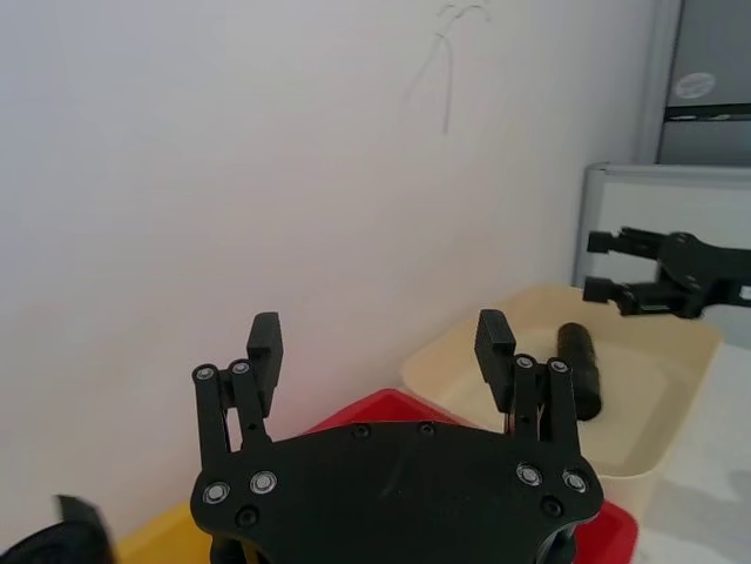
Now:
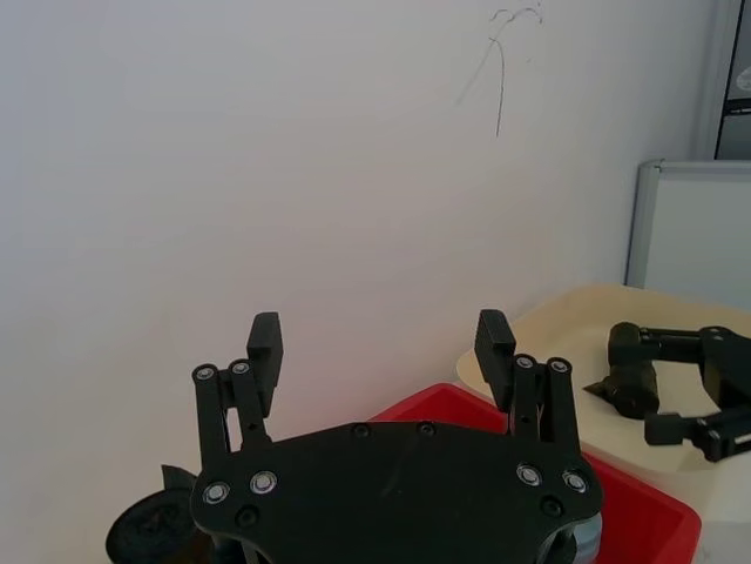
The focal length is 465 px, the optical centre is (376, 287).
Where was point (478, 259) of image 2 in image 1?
[426, 259]
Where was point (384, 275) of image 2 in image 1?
[327, 276]
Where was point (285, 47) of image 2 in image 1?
[215, 32]
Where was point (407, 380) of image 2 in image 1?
[354, 384]
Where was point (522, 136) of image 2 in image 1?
[471, 136]
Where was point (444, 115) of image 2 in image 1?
[389, 111]
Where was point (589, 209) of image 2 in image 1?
[538, 210]
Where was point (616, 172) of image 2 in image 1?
[564, 173]
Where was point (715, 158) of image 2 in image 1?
[657, 162]
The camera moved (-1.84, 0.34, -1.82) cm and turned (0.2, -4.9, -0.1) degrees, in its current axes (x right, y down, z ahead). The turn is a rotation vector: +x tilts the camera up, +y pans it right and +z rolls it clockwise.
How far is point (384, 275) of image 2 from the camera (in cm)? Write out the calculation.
Same point in image 1: (327, 276)
Lens distortion: small
Corrected for the turn = (327, 276) rotated by (-0.2, 4.9, 0.1) degrees = (367, 278)
Shift in x = 367 - 384 = -17 px
Pixels from centre = 367 - 376 = -9 px
Depth = (focal length * move right - pixels from centre * move ahead) / shift = (465 * (-1.84) - (-9) * (-1.82)) / (-17) = (-855.6 - 16.38) / (-17) = -871.98 / (-17) = 51.3 cm
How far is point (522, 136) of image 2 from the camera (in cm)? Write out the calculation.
Same point in image 1: (471, 136)
Lens distortion: small
Corrected for the turn = (471, 136) rotated by (-0.2, 4.9, 0.1) degrees = (513, 135)
Shift in x = 513 - 522 = -9 px, too small to triangulate
Depth by eye ≈ 60.8 cm
